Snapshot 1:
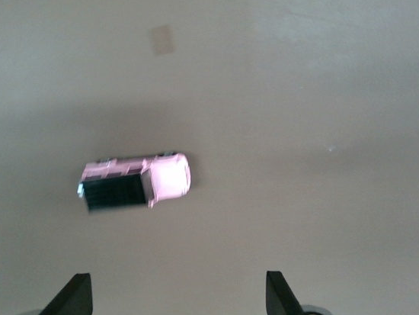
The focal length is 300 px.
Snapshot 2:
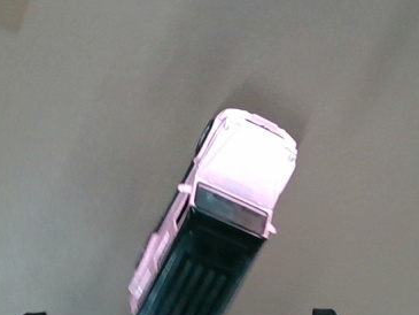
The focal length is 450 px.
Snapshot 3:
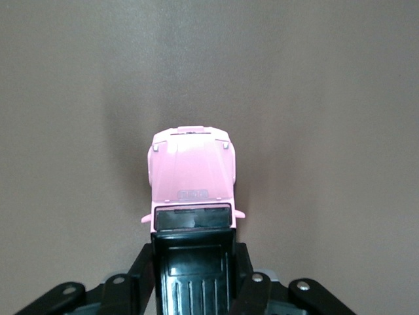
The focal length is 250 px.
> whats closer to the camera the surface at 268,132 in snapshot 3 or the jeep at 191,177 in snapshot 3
the jeep at 191,177 in snapshot 3
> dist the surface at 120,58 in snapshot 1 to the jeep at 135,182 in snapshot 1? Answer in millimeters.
approximately 143mm
